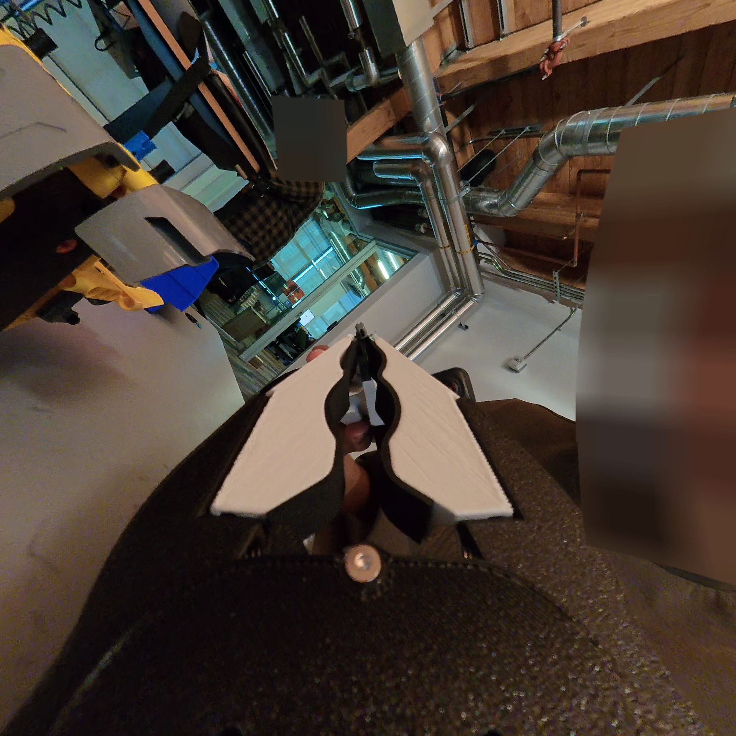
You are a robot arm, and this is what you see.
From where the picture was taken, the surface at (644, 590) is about 22.1 cm away.
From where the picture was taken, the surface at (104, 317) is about 28.1 cm away.
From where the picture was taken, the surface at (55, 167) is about 7.9 cm away.
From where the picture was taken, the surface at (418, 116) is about 237.7 cm away.
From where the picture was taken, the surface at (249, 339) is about 489.0 cm away.
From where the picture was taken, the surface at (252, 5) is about 366.7 cm away.
